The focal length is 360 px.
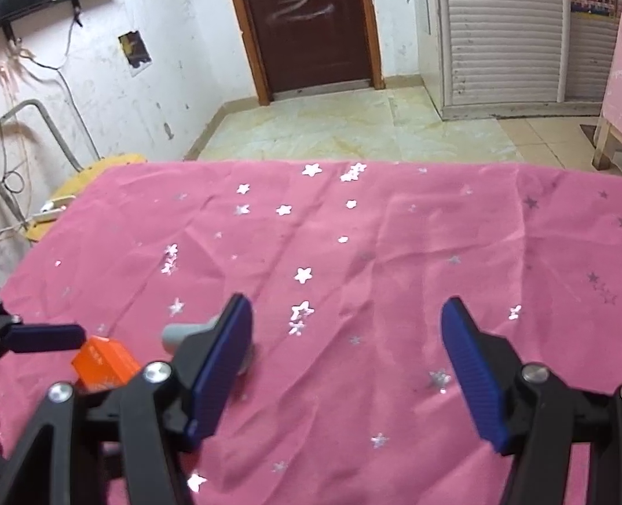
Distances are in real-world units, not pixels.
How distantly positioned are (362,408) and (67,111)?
142.4 centimetres

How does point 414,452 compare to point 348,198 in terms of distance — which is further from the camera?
point 348,198

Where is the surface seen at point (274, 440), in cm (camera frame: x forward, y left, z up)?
(15.2, 1.9, -8.9)

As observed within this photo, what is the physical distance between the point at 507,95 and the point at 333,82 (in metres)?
1.215

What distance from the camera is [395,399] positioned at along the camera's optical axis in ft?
0.509

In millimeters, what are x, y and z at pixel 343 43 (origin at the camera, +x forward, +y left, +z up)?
(2096, -196, 1395)

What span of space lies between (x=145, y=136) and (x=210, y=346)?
1772 millimetres

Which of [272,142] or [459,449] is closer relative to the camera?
[459,449]

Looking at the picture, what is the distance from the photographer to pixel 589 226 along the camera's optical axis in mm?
188

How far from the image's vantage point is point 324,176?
0.289 m

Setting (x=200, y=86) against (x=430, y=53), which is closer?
(x=430, y=53)

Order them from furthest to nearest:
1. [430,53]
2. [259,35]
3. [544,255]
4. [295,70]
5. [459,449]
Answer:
[295,70]
[259,35]
[430,53]
[544,255]
[459,449]

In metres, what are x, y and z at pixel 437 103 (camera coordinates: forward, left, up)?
(1.838, -0.723, 0.853)

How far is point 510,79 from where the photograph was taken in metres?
1.538

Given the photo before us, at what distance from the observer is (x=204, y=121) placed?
2211 millimetres

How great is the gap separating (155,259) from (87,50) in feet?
4.660

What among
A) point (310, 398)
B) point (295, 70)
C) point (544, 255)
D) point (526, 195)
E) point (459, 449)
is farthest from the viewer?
point (295, 70)

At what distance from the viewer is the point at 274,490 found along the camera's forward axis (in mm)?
134

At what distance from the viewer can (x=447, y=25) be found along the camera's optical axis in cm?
139.2

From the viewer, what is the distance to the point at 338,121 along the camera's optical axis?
200.5 cm

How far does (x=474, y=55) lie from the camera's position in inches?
58.33

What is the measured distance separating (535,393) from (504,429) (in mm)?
12

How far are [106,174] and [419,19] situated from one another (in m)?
2.038
